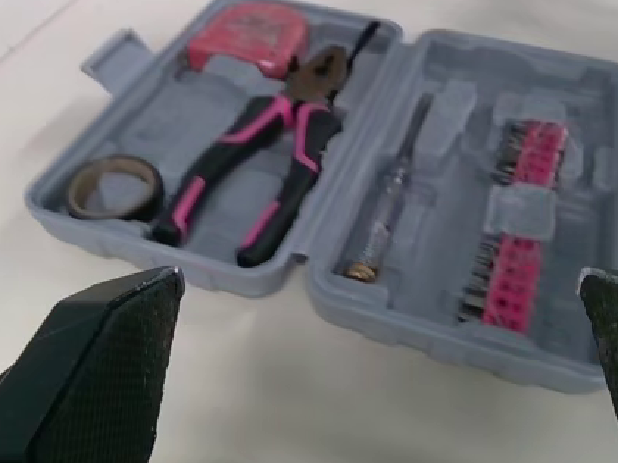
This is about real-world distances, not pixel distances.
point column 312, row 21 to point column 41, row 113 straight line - 16.0 cm
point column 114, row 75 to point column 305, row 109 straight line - 10.0 cm
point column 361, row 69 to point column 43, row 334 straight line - 27.2 cm
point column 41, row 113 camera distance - 31.9 cm
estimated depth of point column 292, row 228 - 24.3 cm
